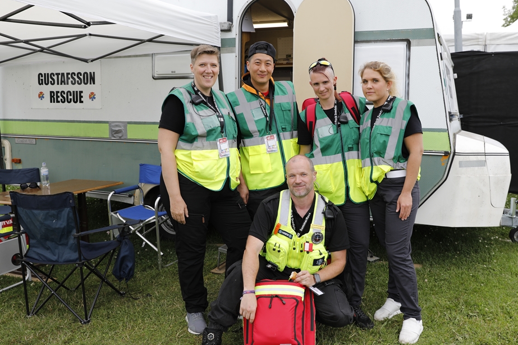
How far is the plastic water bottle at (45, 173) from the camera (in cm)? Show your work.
Edges: (43, 162), (45, 187)
Physical size ≈ 27.6 cm
Size in pixels = √((45 − 43)² + (187 − 162)²) = 25 px
Focal length ≈ 430 px
Distance = focal length × physical size / size in pixels = 430 × 27.6 / 25 = 474.7 cm
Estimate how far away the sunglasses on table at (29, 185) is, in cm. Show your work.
Edges: (20, 187), (38, 185)
Physical size ≈ 20.0 cm
Size in pixels = √((38 − 20)² + (187 − 185)²) = 18 px
Distance = focal length × physical size / size in pixels = 430 × 20.0 / 18 = 477.8 cm
